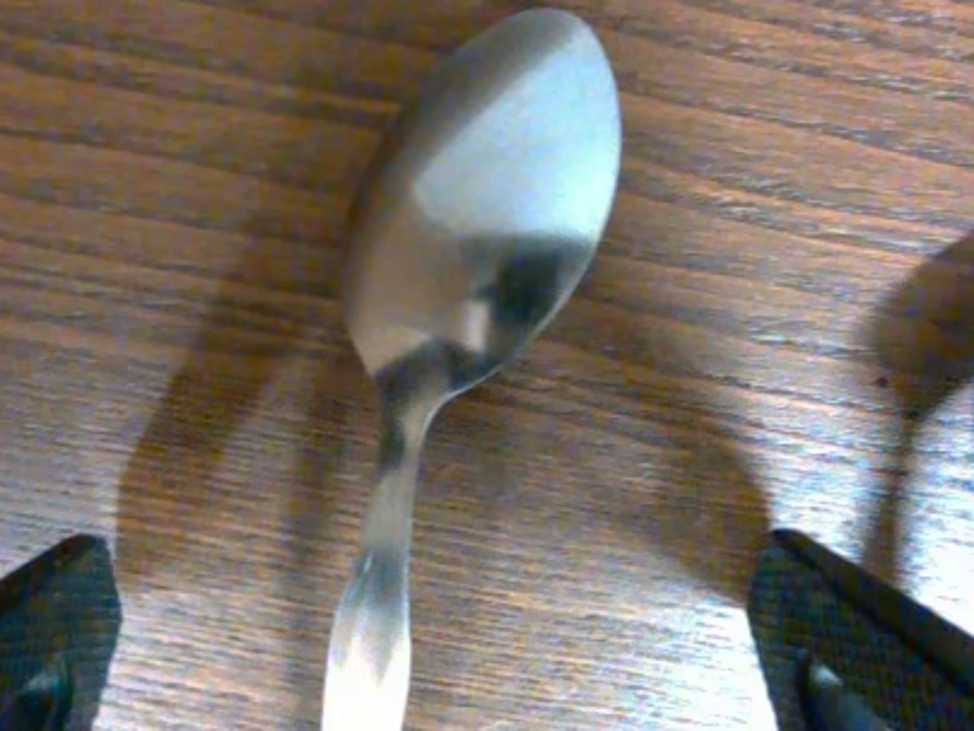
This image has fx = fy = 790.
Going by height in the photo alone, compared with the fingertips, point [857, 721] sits lower.
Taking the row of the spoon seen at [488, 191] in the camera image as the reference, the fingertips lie below it.
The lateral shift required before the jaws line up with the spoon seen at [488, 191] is 0.006 meters to the right.
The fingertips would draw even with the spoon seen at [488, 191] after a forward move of 0.009 meters.
